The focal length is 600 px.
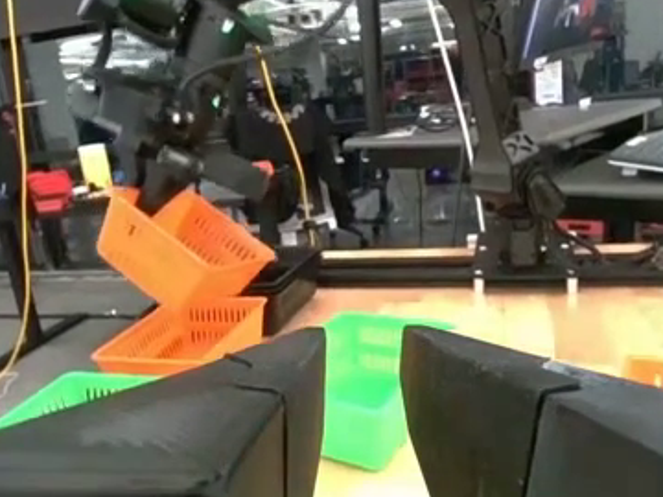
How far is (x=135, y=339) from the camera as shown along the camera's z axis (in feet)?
1.819

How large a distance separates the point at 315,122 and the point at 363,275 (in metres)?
2.224

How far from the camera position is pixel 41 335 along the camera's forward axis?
268.8cm

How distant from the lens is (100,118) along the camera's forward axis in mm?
515

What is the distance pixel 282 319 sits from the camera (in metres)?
0.699

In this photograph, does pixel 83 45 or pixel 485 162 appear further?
pixel 83 45

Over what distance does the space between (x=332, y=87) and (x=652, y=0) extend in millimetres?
1566

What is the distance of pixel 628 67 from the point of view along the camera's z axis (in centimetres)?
294.0

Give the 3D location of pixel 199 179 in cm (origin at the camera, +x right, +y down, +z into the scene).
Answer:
(-11.7, -6.1, 52.5)

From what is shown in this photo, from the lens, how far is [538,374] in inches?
2.89

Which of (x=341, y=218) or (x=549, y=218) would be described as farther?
(x=341, y=218)

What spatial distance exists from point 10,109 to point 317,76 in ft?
4.948

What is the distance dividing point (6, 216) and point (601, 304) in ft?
6.933

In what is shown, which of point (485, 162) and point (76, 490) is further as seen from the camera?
point (485, 162)

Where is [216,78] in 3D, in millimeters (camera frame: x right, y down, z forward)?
(-99, -145, 505)

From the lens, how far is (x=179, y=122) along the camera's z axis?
0.491 m

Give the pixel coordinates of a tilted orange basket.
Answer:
[183, 247]

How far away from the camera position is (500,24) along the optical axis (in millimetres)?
657
